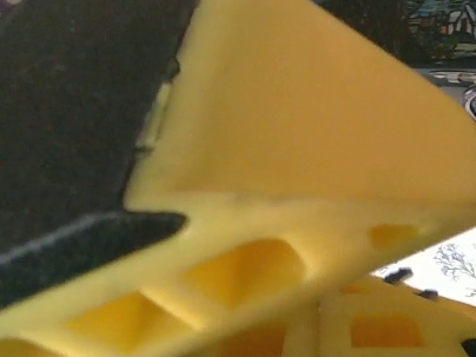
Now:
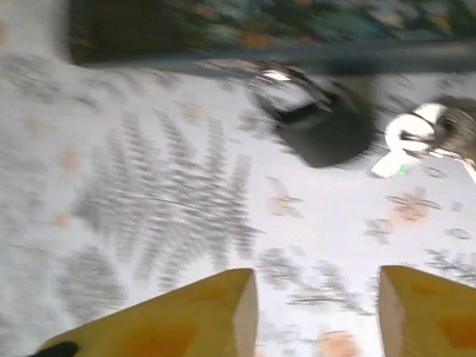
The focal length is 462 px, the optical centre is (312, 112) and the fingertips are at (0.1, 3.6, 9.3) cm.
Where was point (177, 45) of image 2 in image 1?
[424, 58]
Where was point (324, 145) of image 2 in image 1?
out of view
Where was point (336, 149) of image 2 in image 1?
out of view
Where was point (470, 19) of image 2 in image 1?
out of view
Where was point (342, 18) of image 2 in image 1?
out of view
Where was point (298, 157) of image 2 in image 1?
out of view
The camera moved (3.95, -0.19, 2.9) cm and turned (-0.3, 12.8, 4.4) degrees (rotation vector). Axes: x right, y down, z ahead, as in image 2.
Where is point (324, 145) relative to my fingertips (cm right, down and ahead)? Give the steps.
Same point in image 1: out of view, so can't triangulate
Estimated depth ≈ 18.3 cm
Right of the camera = (x - centre x) × depth / focal length = (324 - 312) × 18.3 / 462 = 0.5 cm
Down from the camera = (y - centre y) × depth / focal length = (145 - 112) × 18.3 / 462 = 1.3 cm
From the fingertips = (right, down, depth) - fingertips = (0.5, 1.3, 18.3) - (0.1, 3.6, 9.3) = (0.4, -2.3, 9.0) cm
Would the fingertips close on that exact spot? no
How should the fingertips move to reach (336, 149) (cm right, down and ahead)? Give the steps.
Same point in image 1: out of view, so can't triangulate
Estimated depth ≈ 18.3 cm
Right of the camera = (x - centre x) × depth / focal length = (336 - 312) × 18.3 / 462 = 1.0 cm
Down from the camera = (y - centre y) × depth / focal length = (149 - 112) × 18.3 / 462 = 1.5 cm
From the fingertips = (right, down, depth) - fingertips = (1.0, 1.5, 18.3) - (0.1, 3.6, 9.3) = (0.9, -2.1, 9.0) cm
Would the fingertips close on that exact spot? no
